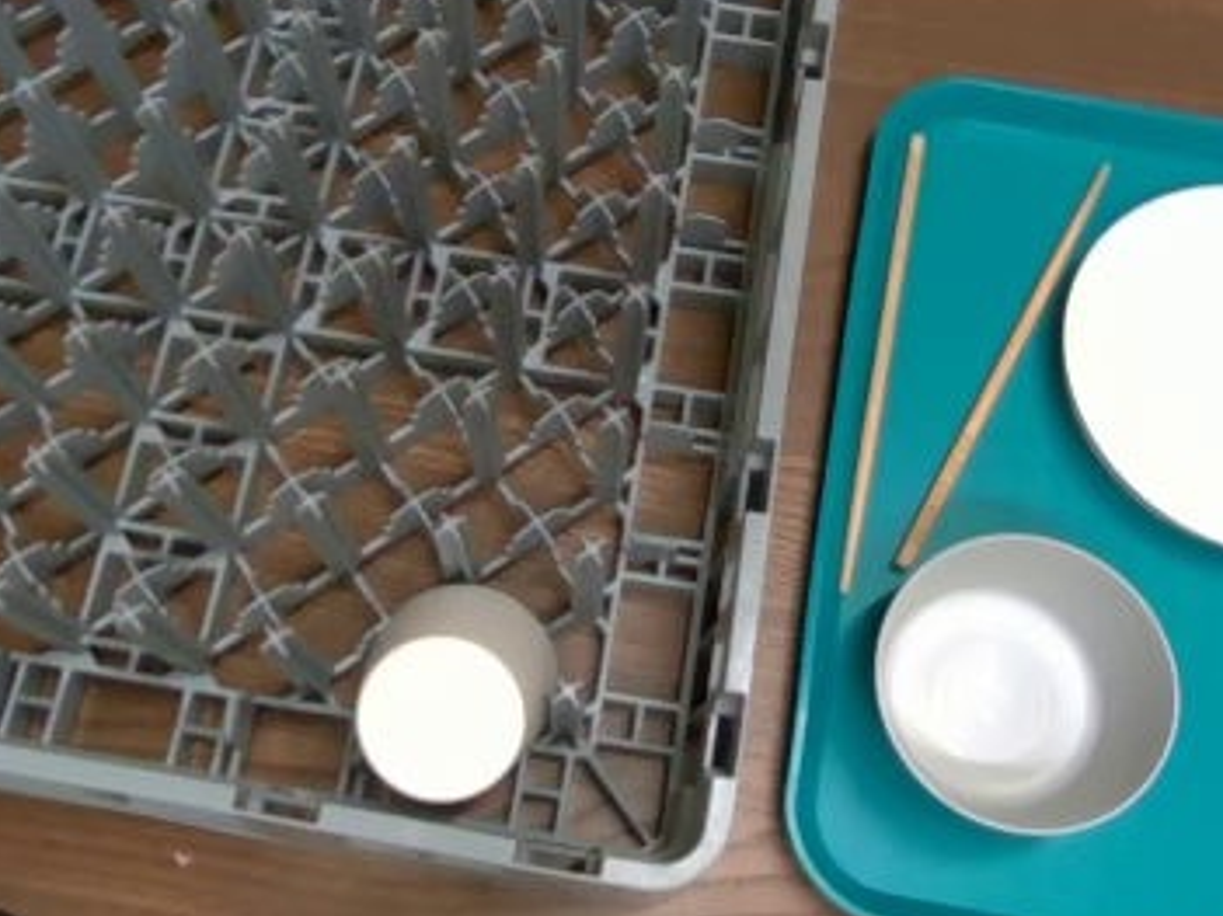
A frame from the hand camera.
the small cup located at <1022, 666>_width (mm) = 115
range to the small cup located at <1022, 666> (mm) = 487
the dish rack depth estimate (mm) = 514
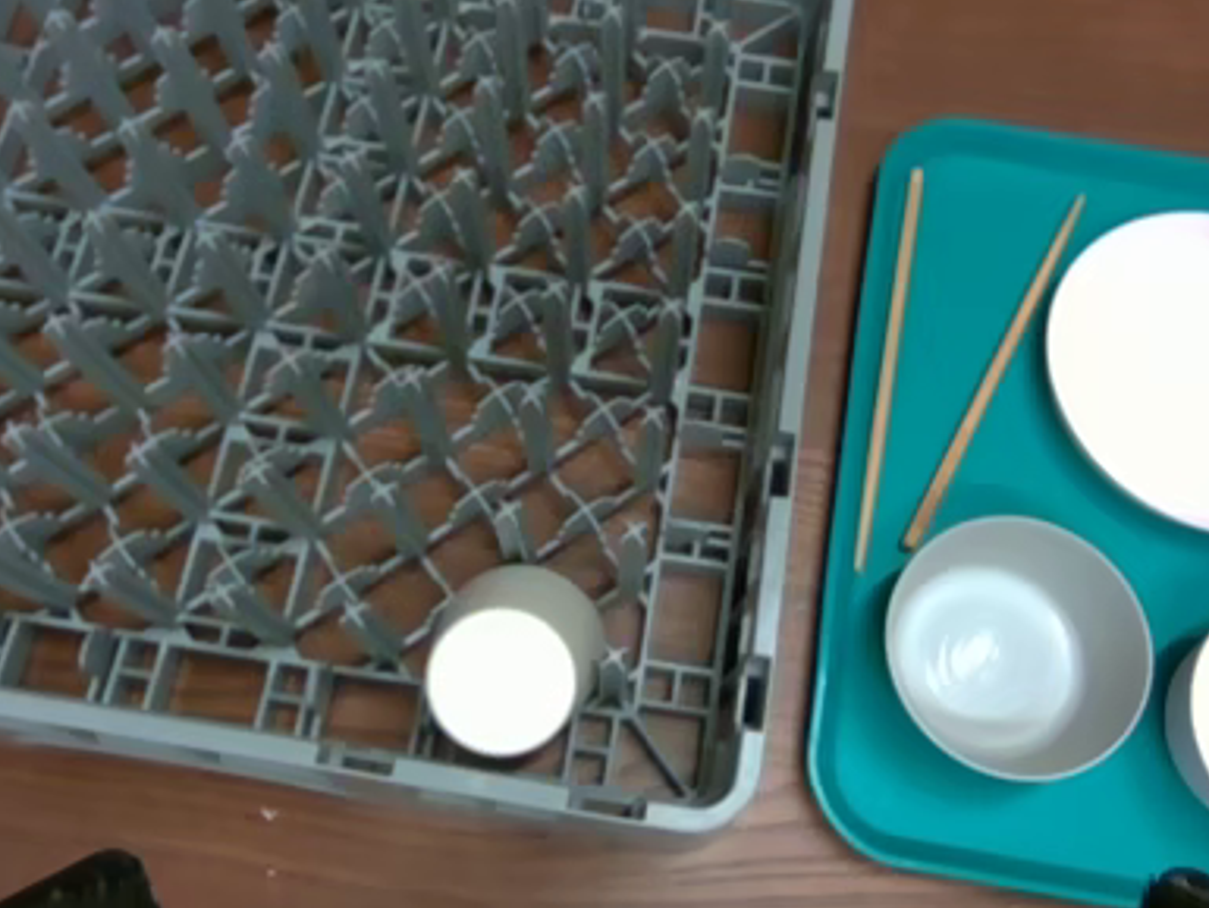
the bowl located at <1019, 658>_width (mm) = 117
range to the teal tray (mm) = 475
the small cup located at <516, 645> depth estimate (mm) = 379
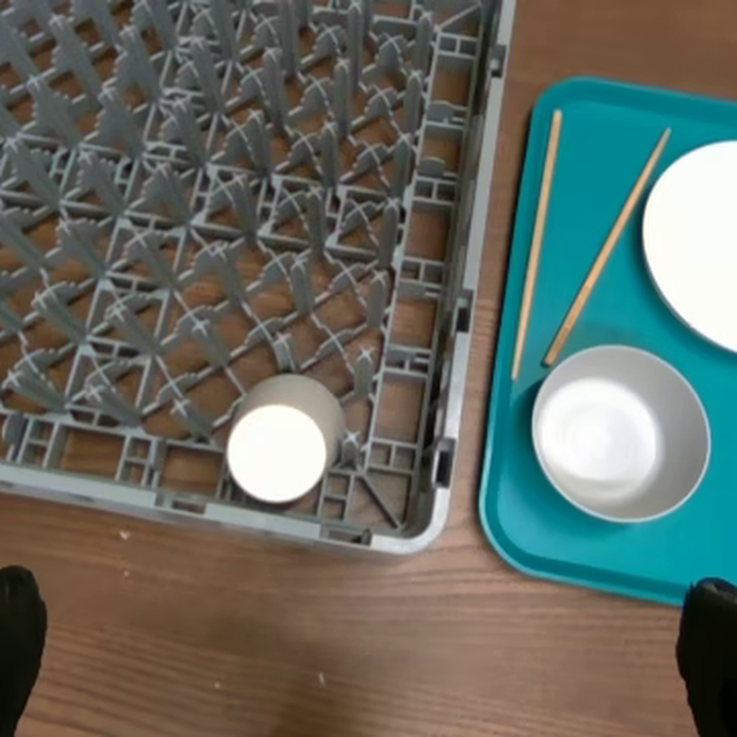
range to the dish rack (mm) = 515
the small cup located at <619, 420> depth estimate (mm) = 487
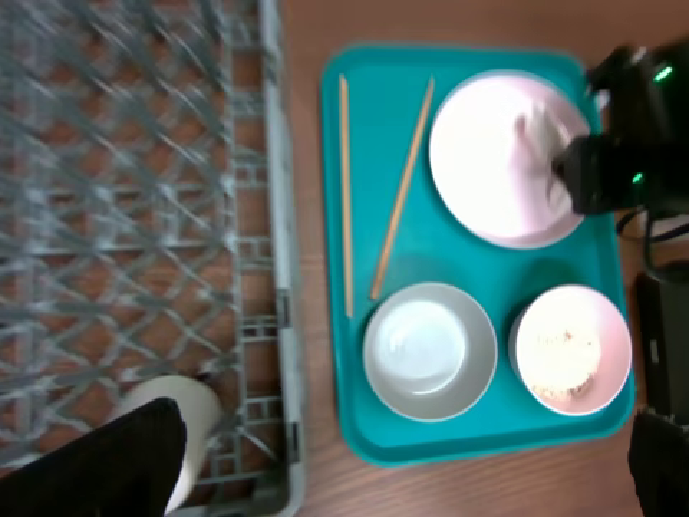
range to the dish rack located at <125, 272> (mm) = 399
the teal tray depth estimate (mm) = 472
